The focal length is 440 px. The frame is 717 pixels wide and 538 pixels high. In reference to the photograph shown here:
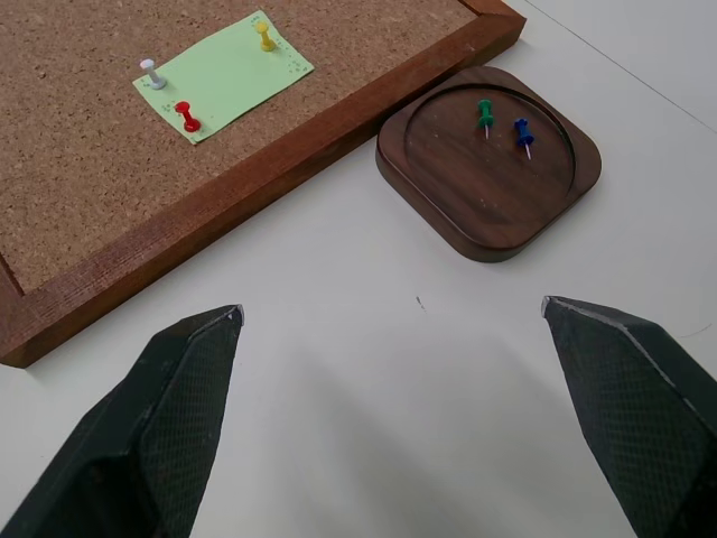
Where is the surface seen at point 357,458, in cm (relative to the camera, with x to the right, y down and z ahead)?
(0.2, 7.0, 16.5)

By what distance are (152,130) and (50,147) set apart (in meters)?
0.045

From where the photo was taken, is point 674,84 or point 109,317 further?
point 674,84

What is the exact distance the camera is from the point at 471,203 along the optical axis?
7.74 inches

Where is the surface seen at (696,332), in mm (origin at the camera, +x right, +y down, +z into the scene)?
(148, 27, 189)

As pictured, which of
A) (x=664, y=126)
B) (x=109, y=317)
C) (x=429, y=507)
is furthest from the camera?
(x=664, y=126)

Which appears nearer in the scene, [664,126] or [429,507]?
[429,507]

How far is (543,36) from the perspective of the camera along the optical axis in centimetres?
25.5

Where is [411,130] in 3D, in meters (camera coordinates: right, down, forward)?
(0.028, -0.067, 0.211)

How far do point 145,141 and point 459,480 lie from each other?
19.5cm

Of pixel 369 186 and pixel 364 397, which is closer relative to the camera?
pixel 364 397

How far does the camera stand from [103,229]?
0.183 meters

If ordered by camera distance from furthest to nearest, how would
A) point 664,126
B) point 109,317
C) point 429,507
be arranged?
point 664,126 > point 109,317 > point 429,507

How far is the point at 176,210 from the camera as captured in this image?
0.186 metres

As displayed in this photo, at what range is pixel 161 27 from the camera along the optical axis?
229 millimetres

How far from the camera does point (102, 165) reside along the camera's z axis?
19.5 centimetres

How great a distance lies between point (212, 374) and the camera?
8.4 cm

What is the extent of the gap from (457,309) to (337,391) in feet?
0.202

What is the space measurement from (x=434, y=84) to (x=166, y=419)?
0.207 metres

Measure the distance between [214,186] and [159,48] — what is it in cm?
9.3

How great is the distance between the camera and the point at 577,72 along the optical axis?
9.69 inches

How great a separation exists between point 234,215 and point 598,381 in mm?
153

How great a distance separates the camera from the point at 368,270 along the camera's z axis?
0.639ft
